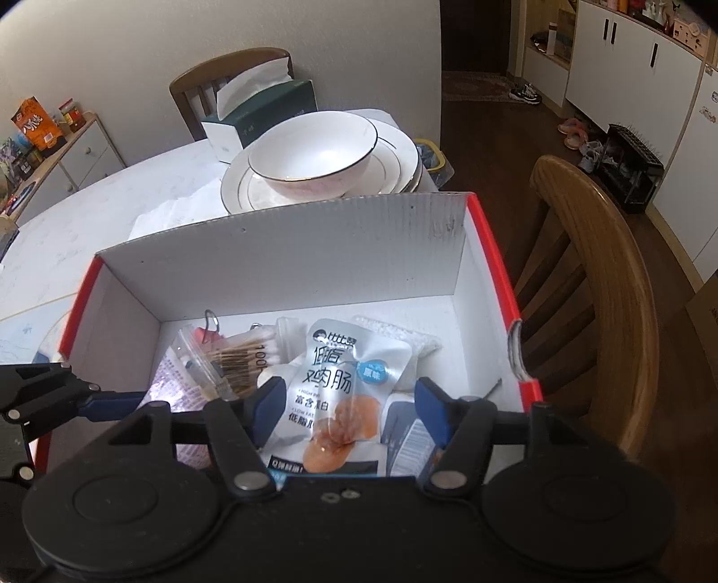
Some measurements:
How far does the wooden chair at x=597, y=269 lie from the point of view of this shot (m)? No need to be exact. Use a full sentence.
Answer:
The distance between the lens and the wooden chair at x=597, y=269 is 0.28 metres.
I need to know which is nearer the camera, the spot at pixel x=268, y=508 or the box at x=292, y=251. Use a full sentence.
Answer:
When the spot at pixel x=268, y=508 and the box at x=292, y=251 are compared by distance to the camera, the closer is the spot at pixel x=268, y=508.
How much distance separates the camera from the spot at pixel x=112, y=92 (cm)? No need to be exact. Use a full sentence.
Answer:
From the lens, the spot at pixel x=112, y=92 is about 79 centimetres away.
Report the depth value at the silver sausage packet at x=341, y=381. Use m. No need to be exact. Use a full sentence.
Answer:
The range from the camera to the silver sausage packet at x=341, y=381 is 0.19 metres.
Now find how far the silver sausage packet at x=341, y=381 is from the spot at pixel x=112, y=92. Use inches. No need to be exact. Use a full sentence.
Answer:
The segment joining the spot at pixel x=112, y=92 and the silver sausage packet at x=341, y=381 has a length of 53 inches.
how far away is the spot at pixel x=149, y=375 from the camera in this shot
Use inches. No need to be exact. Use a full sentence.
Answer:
The spot at pixel x=149, y=375 appears at a camera distance of 10 inches.
